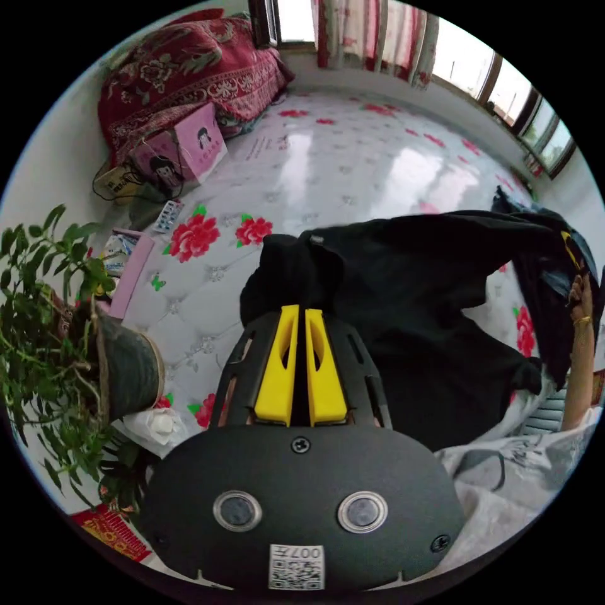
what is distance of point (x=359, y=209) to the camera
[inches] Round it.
13 in.
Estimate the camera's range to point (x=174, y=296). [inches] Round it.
11 in.
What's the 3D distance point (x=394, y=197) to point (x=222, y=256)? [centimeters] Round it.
41 cm.
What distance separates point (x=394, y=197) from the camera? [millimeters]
344 mm.
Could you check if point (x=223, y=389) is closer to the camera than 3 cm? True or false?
False.
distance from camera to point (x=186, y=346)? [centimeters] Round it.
27 cm.
